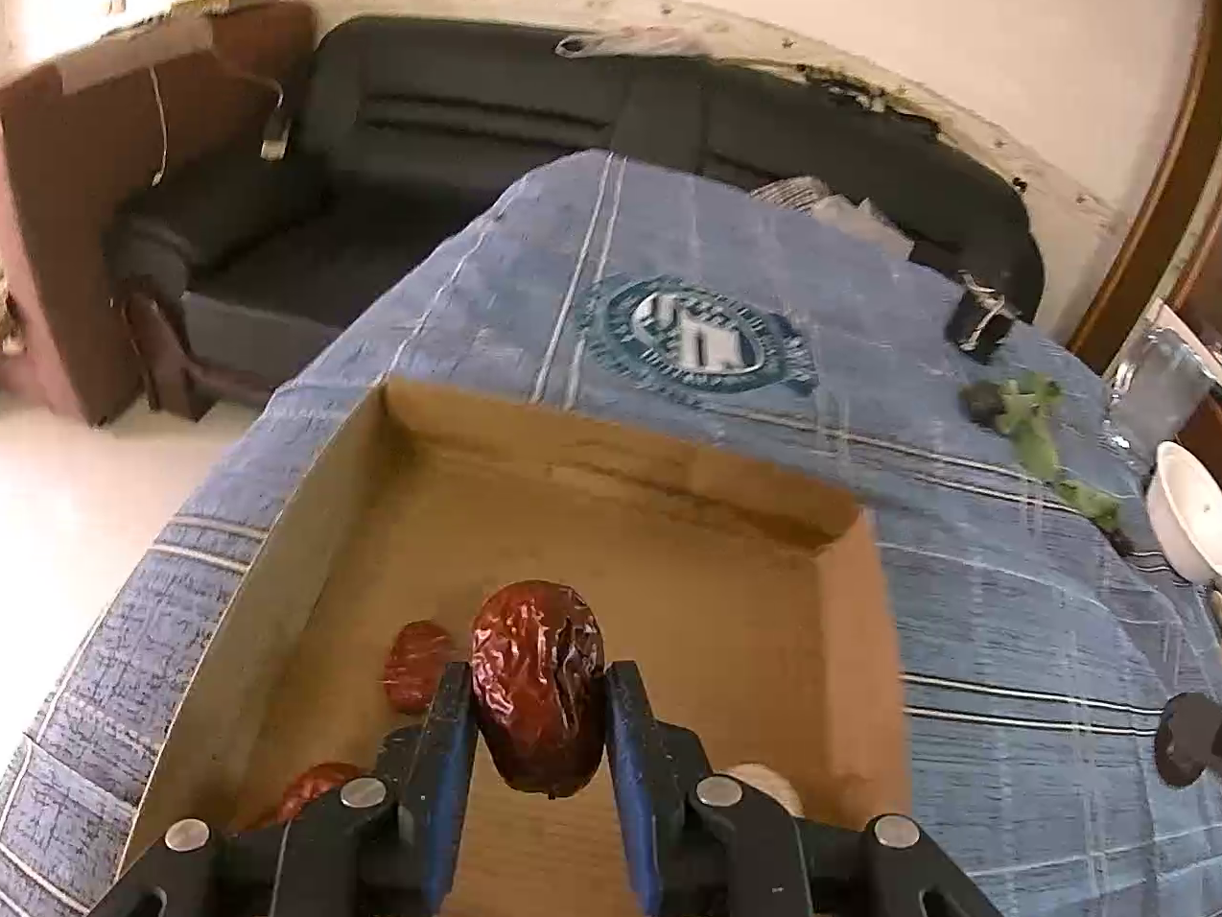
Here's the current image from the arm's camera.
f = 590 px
### If the image were mistakenly rotated a full 360 degrees, which side of centre would the cardboard tray at [823, 520] land on, right or left?
Options: left | right
right

### Which of the round printed emblem or the wrinkled red date could the wrist camera touch with a longer straight move?
Options: the round printed emblem | the wrinkled red date
the round printed emblem

### Scanning upward from the bottom edge of the image, which of the wrinkled red date or the round printed emblem do you hit first?
Options: the wrinkled red date | the round printed emblem
the wrinkled red date

### Which of the image's two halves, left or right, should you print if you want the part of the cardboard tray at [823, 520] in the print?
Options: right | left
right

